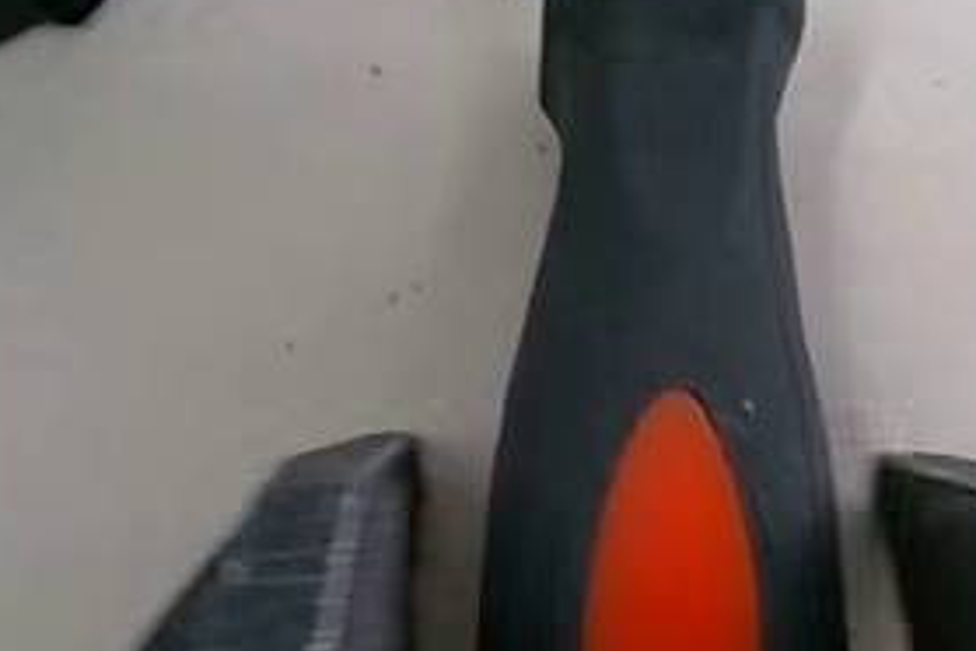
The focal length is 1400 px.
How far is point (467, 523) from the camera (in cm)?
10.8
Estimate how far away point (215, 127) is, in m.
0.125
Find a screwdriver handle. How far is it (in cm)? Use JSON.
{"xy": [666, 565], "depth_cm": 9.1}
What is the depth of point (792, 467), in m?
0.096
